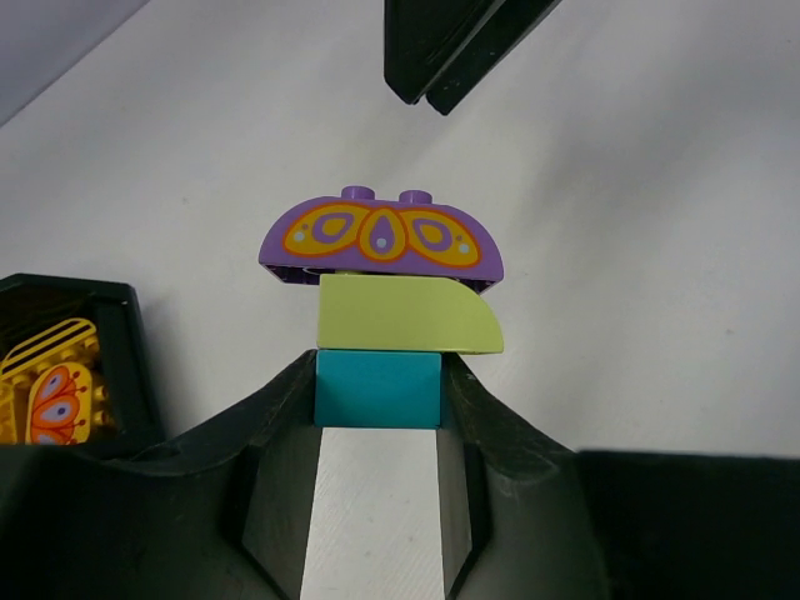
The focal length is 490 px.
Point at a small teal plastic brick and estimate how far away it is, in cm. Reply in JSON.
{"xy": [376, 390], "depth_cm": 12.1}
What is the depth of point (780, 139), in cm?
35.8
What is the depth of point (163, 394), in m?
0.325
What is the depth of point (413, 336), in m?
0.121
